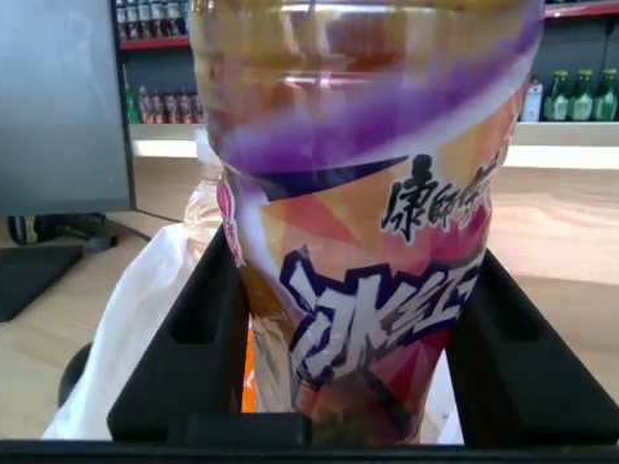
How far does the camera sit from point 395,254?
0.07 metres

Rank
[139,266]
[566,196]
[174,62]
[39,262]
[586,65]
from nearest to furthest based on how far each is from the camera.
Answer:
[139,266] → [566,196] → [39,262] → [586,65] → [174,62]

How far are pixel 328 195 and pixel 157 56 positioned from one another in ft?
6.62

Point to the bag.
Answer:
(145, 335)

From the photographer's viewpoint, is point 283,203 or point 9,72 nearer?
point 283,203

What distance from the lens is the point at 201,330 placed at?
8.5cm

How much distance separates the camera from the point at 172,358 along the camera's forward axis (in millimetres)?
74

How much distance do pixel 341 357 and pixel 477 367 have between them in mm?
27

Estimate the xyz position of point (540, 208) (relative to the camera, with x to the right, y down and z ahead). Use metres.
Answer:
(0.246, -0.025, 0.445)

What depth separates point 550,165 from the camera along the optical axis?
0.34 metres

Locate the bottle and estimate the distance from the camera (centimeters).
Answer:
[364, 258], 6.9 centimeters

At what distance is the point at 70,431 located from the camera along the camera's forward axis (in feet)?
0.75

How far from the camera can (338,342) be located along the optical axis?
79mm

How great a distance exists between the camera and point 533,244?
46.2cm

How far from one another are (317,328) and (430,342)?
25 millimetres

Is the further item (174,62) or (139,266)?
(174,62)

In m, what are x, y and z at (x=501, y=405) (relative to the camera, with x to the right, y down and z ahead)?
(0.032, 0.030, 0.071)

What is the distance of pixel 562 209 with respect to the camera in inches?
17.25

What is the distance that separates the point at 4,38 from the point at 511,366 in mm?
563
